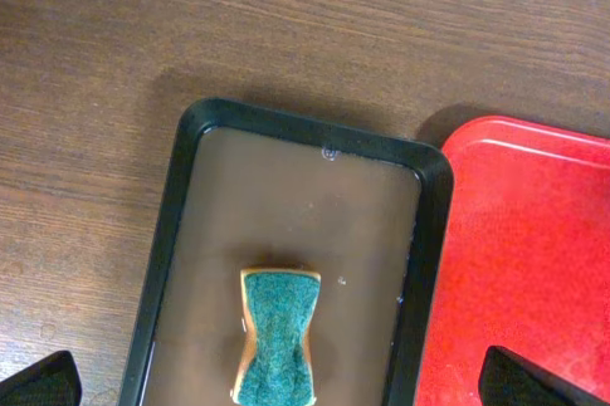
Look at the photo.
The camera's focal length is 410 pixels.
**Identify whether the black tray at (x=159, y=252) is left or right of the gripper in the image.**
Left.

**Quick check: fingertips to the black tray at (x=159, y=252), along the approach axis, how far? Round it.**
Around 0.17 meters.

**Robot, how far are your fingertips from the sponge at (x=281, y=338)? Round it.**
Around 0.18 meters.

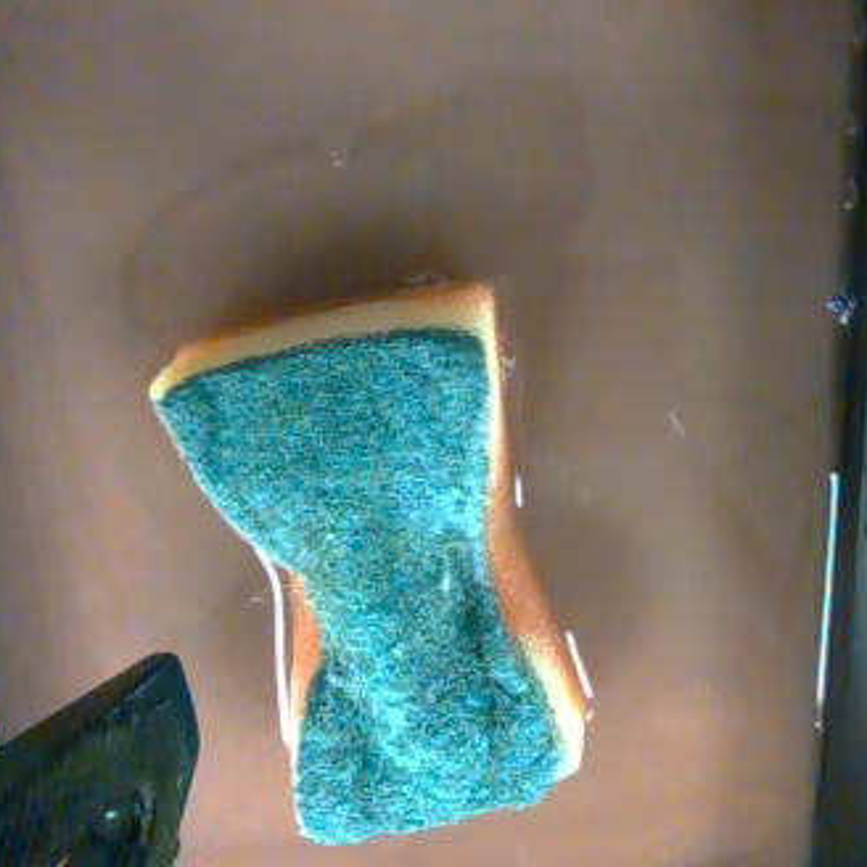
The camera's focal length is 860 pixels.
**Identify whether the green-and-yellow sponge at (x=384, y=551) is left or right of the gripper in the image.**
Left.

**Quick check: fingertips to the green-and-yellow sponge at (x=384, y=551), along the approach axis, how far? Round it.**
Around 0.04 meters.

